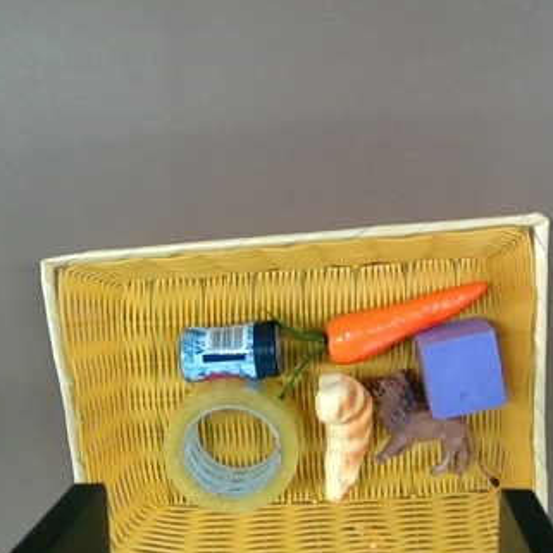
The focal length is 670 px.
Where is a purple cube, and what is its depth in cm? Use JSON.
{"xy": [459, 352], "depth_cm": 52.3}
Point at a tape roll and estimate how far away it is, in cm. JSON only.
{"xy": [217, 486], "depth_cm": 56.2}
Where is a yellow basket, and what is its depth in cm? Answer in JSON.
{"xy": [121, 305], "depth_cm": 57.2}
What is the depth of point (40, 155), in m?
0.554
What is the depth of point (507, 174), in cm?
55.5
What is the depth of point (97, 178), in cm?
55.7
